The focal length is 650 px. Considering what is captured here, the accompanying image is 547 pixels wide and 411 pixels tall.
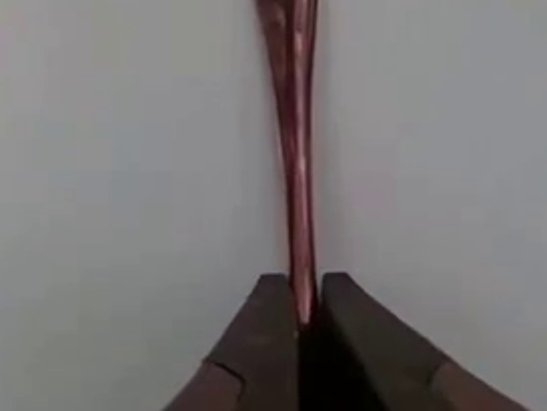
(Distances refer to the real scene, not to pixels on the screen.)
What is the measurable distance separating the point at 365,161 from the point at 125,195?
4.0 centimetres

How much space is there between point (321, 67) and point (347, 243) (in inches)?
1.22

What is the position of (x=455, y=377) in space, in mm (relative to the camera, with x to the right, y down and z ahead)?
(20, 19, 71)

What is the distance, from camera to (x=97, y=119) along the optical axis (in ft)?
0.355

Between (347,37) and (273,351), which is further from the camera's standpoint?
(347,37)

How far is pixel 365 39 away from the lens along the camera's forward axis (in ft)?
0.370

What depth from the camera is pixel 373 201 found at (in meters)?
0.104

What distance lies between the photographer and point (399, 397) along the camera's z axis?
0.220 ft

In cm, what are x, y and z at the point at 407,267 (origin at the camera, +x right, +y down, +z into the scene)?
(2.0, 1.0, 10.1)

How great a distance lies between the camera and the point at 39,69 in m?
0.111

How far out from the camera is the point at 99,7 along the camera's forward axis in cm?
11.5

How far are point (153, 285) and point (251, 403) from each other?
0.131 feet

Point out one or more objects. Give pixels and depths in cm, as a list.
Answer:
- copper spoon (293, 89): 10.7 cm

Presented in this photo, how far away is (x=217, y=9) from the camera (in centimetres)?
11.5

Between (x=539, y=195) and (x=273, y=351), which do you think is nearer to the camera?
(x=273, y=351)

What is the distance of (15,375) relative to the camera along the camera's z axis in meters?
0.096

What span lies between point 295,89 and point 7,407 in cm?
6.8
